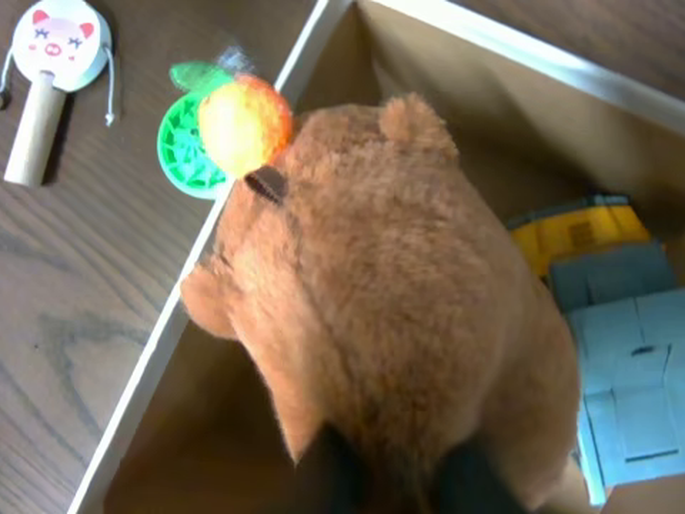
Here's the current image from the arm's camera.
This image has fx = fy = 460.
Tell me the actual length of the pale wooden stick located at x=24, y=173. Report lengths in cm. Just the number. 5.8
